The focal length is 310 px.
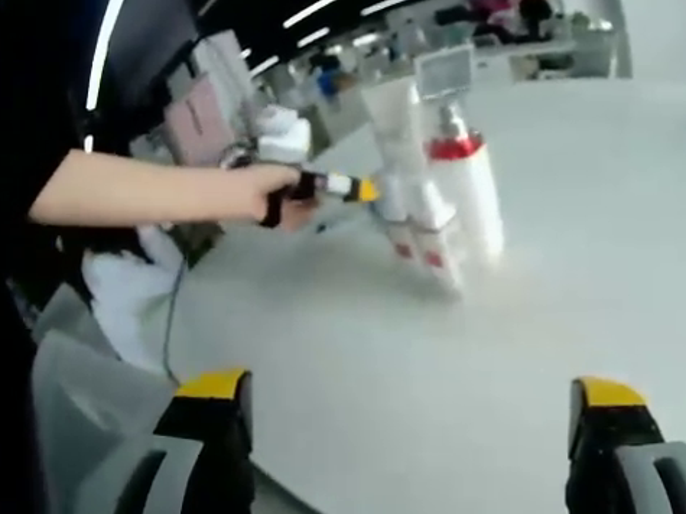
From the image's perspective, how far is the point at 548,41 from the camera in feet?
6.410

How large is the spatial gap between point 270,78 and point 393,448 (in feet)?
17.865

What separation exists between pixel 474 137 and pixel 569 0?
203.13 inches

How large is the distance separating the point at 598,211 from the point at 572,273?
104mm

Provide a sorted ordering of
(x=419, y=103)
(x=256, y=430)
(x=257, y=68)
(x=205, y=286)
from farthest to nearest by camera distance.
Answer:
1. (x=257, y=68)
2. (x=205, y=286)
3. (x=256, y=430)
4. (x=419, y=103)

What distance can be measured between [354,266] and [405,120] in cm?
18.9

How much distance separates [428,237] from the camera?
0.225 meters

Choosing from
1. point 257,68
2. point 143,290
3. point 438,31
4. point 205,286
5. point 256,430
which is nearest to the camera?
point 256,430

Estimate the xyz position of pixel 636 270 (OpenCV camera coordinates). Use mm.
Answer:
(248, 17, 174)

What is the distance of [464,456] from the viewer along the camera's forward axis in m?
0.155

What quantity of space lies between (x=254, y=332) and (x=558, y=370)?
0.316 m

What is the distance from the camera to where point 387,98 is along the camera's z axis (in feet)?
0.738

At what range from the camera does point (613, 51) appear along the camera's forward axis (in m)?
0.962

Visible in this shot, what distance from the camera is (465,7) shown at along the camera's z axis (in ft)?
10.332

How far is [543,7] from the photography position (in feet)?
7.454

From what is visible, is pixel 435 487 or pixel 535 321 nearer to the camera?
pixel 435 487

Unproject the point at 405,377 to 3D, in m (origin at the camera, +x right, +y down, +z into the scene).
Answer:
(0.045, 0.095, 0.224)

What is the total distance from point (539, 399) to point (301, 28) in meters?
5.472

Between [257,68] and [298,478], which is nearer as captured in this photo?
[298,478]

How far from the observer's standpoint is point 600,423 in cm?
5.2

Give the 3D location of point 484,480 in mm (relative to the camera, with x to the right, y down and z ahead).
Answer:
(77, 140, 136)

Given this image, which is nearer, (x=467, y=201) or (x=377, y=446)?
(x=377, y=446)

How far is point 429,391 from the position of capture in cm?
20.4
